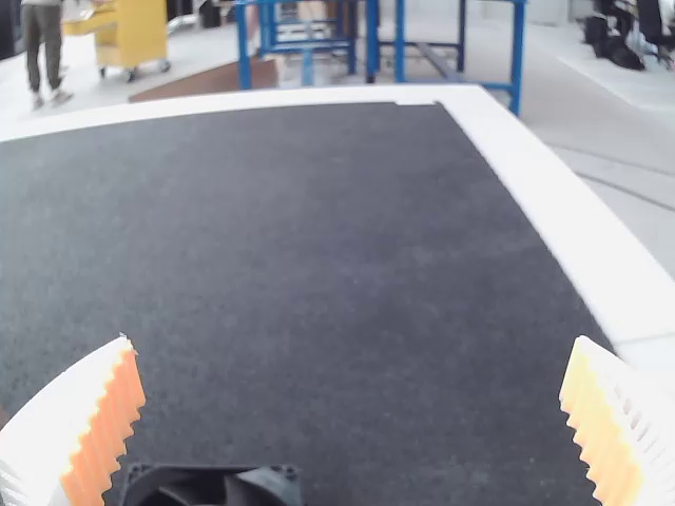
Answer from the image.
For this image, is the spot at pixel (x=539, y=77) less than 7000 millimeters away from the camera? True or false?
True.
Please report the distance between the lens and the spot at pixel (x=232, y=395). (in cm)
36.9 centimeters.
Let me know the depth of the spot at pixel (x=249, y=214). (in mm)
599 millimeters.
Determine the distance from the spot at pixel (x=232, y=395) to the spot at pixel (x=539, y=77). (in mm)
5384 millimeters.
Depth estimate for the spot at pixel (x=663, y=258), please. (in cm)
222.3 centimeters.
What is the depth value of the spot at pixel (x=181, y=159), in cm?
75.5 centimeters.
